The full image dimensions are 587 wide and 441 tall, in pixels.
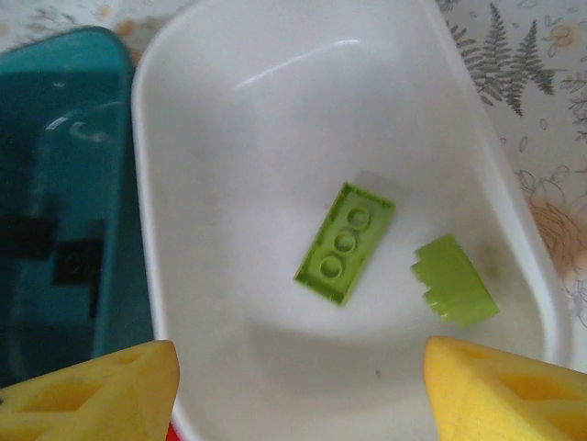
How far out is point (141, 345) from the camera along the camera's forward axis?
8.6 centimetres

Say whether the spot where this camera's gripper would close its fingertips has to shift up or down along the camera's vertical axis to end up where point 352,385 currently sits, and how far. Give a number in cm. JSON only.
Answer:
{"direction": "down", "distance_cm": 5.4}

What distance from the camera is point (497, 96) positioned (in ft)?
0.677

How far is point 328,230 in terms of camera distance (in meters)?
0.205

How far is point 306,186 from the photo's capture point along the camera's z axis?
0.227 m

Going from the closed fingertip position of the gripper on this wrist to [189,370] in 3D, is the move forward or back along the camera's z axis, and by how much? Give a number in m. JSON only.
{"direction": "forward", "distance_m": 0.074}

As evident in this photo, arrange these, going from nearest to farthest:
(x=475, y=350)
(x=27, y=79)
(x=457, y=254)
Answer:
(x=475, y=350)
(x=457, y=254)
(x=27, y=79)

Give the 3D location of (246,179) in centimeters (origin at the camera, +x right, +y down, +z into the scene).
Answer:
(-3.3, -2.7, 24.0)

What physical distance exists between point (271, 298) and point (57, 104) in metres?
0.244

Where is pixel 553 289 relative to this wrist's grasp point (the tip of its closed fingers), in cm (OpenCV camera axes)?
(8.7, -1.2, 2.8)

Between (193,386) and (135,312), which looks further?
(135,312)

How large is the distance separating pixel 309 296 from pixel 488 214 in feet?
0.345

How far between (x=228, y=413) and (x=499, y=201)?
15.2 cm

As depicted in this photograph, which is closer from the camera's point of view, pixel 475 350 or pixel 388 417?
pixel 475 350

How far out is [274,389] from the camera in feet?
0.671

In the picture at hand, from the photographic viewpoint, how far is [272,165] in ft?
0.777

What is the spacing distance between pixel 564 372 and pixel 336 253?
135 mm

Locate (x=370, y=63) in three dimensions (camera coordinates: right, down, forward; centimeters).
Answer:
(4.8, -10.1, 23.1)

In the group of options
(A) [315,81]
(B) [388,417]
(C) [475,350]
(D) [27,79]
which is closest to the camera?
(C) [475,350]

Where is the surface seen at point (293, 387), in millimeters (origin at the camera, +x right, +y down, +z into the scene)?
(-2, 95, 202)

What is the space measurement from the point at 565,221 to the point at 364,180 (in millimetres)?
106

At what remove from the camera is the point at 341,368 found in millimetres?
197

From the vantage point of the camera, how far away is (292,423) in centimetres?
19.2

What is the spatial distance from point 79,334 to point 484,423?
273 millimetres

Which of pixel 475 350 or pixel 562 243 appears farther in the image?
pixel 562 243

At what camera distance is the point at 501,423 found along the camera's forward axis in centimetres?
6.0

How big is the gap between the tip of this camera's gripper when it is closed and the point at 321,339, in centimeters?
11.6
